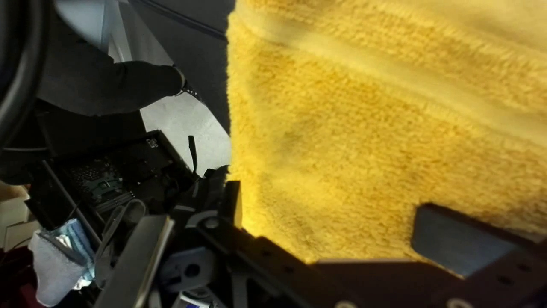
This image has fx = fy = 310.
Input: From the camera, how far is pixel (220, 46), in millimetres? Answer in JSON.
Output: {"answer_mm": 251}
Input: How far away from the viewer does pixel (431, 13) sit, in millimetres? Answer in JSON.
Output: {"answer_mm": 117}
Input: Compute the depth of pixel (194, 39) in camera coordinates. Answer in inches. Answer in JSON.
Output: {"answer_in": 10.5}
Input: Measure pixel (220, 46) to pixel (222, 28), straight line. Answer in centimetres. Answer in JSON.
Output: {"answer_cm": 1.4}
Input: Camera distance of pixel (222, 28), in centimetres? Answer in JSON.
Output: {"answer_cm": 24.8}
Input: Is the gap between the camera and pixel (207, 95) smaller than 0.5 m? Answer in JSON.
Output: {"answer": true}
